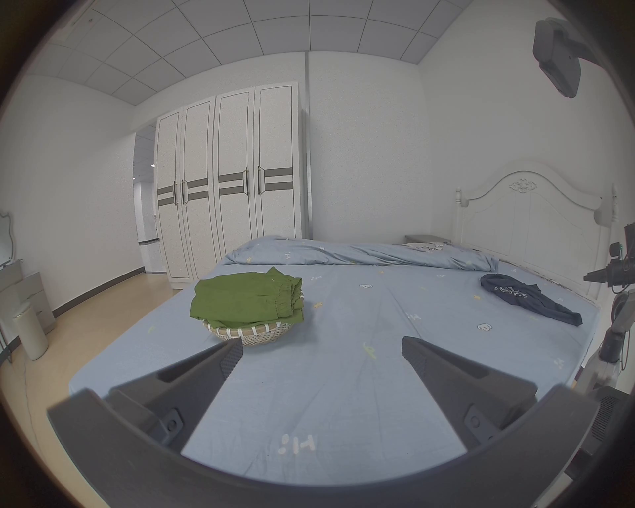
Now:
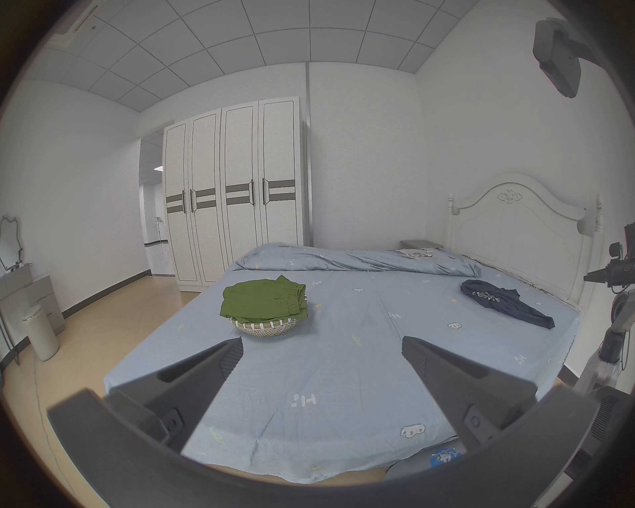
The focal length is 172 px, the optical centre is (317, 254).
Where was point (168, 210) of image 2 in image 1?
[159, 203]
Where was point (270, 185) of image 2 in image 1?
[266, 173]
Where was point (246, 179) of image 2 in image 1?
[241, 168]
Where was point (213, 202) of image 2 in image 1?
[206, 193]
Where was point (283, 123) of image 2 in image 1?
[281, 108]
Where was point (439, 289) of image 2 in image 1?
[458, 285]
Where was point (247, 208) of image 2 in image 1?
[241, 199]
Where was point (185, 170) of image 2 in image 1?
[177, 161]
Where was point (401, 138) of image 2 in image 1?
[404, 128]
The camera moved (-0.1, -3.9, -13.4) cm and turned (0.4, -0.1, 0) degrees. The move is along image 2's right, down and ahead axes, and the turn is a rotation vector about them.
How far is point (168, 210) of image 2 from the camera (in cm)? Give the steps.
Match in image 1: (159, 203)
Lens distortion: too large to triangulate
Depth by eye ≈ 151.1 cm
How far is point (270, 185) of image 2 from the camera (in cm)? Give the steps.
Match in image 1: (266, 173)
Lens distortion: too large to triangulate
Depth by eye ≈ 148.6 cm
